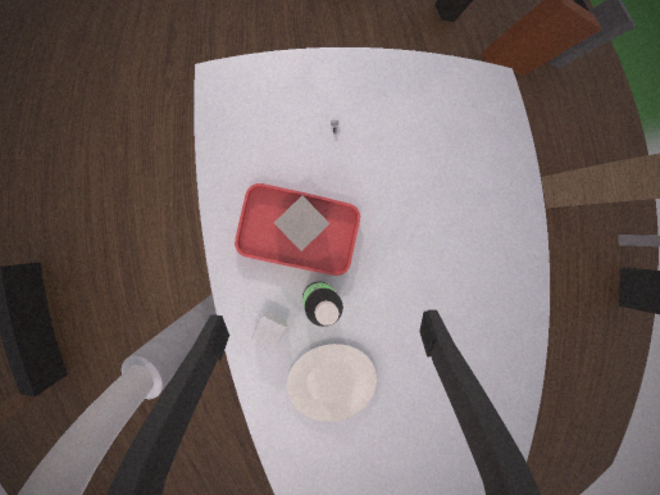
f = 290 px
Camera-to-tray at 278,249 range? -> 0.463 m
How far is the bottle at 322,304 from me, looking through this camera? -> 0.366 m
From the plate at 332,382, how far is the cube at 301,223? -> 0.287 m
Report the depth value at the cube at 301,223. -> 0.410 m
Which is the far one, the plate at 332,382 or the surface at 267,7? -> the surface at 267,7
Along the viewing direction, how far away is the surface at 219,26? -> 1.306 m
